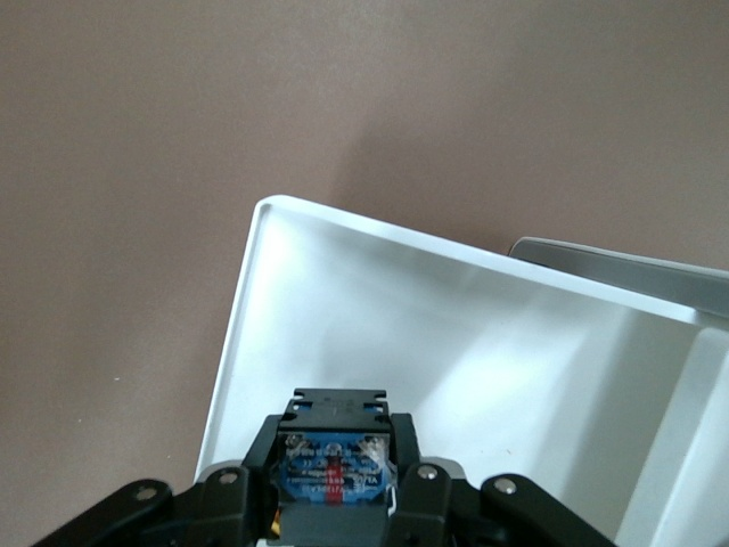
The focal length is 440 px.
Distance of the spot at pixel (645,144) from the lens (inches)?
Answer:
Approx. 10.3 in.
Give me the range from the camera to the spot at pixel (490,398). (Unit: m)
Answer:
Approx. 0.206 m.
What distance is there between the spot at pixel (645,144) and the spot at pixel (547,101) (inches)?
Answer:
Approx. 2.7 in.
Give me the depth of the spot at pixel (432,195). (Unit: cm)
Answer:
Approx. 25.7 cm.
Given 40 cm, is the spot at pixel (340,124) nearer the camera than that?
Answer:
Yes.
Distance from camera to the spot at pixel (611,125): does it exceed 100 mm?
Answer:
Yes.
